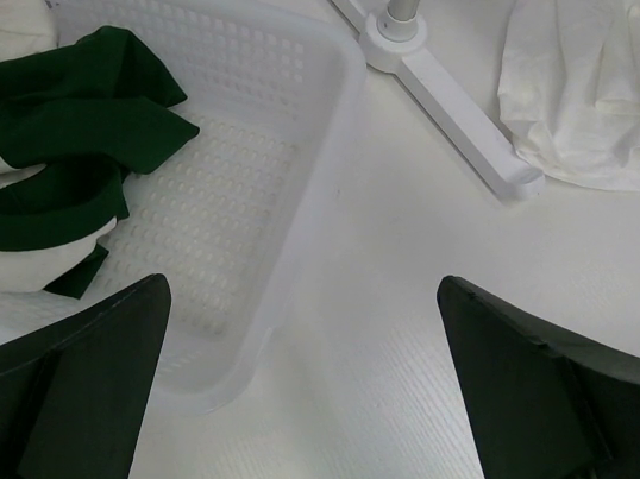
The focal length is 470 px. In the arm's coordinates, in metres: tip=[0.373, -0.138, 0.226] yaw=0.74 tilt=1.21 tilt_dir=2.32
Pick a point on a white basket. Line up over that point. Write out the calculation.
White basket: at (317, 165)
Where the gripper would land: (316, 350)
Error right in the image ≈ 0.001 m
Error up in the image ≈ 0.101 m
Image right, in the arm's axes = (cos(yaw), sin(yaw)) = (cos(0.74), sin(0.74)) = (0.738, 0.674)
Image up, in the arm's axes = (-sin(yaw), cos(yaw)) = (-0.674, 0.738)
Move = error right × image right + error up × image up = 0.001 × (0.738, 0.674) + 0.101 × (-0.674, 0.738) = (-0.067, 0.075) m
Target = tip + move = (0.373, -0.138) + (-0.067, 0.075) = (0.306, -0.063) m
Length of the move = √((-0.067)² + 0.075²) = 0.101 m
Lined up before the move (within 0.02 m)? 0.101 ≥ 0.02, so no
